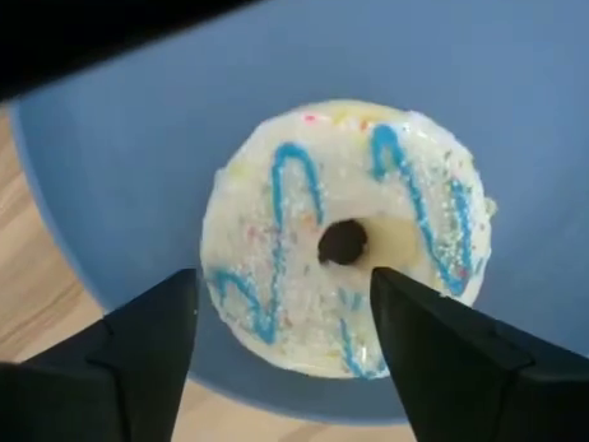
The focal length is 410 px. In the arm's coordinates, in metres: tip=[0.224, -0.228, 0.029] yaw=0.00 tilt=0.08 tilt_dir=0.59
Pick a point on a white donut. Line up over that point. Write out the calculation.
White donut: pixel (346, 238)
Where the gripper would land: (286, 283)
Offset right in the picture ≈ 0.017 m
Offset up in the picture ≈ 0.010 m
Picture right, in the arm's axes = (cos(yaw), sin(yaw)) = (cos(0.00), sin(0.00)) = (1.000, 0.000)
Picture up, in the arm's axes = (-sin(yaw), cos(yaw)) = (0.000, 1.000)
Move = offset right × picture right + offset up × picture up = 0.017 × (1.000, 0.000) + 0.010 × (0.000, 1.000) = (0.017, 0.010) m
Goal = tip + move = (0.224, -0.228) + (0.017, 0.010) = (0.241, -0.218) m
Length of the move = √(0.017² + 0.010²) = 0.01972 m
Lined up before moving (within 0.02 m)? 0.01972 < 0.02, so yes
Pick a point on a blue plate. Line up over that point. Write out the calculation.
Blue plate: pixel (553, 135)
Where the gripper would land: (286, 283)
Offset right in the picture ≈ 0.093 m
Offset up in the picture ≈ 0.035 m
Picture right, in the arm's axes = (cos(yaw), sin(yaw)) = (cos(0.00), sin(0.00)) = (1.000, 0.000)
Picture up, in the arm's axes = (-sin(yaw), cos(yaw)) = (0.000, 1.000)
Move = offset right × picture right + offset up × picture up = 0.093 × (1.000, 0.000) + 0.035 × (0.000, 1.000) = (0.093, 0.035) m
Goal = tip + move = (0.224, -0.228) + (0.093, 0.035) = (0.317, -0.193) m
Length of the move = √(0.093² + 0.035²) = 0.099 m
Lined up before moving (within 0.02 m)? 0.099 ≥ 0.02, so no
